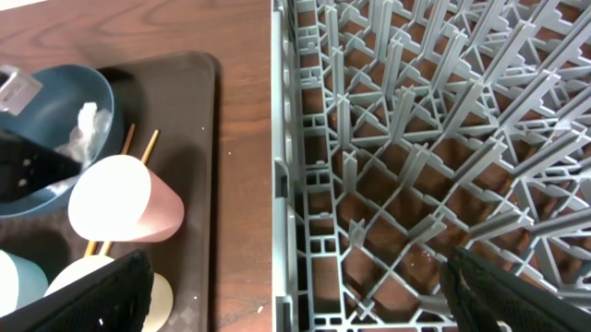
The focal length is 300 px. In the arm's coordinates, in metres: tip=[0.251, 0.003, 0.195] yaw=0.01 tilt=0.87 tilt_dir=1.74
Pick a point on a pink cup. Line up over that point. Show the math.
Pink cup: at (121, 199)
Spot straight below the gripper: (332, 291)
Offset right in the image ~ -0.170 m
Offset up in the image ~ 0.069 m
Image right, in the arm's axes = (cos(yaw), sin(yaw)) = (cos(0.01), sin(0.01)) = (1.000, 0.010)
Image up, in the arm's axes = (-sin(yaw), cos(yaw)) = (-0.010, 1.000)
Move = offset right * image right + offset up * image up = -0.170 * (1.000, 0.010) + 0.069 * (-0.010, 1.000) = (-0.171, 0.067) m
New position = tip + move = (0.251, 0.003) + (-0.171, 0.067) = (0.080, 0.070) m
Length of the move = sqrt((-0.171)**2 + 0.067**2) = 0.184 m
Lined up already (within 0.02 m)? 0.184 >= 0.02, so no
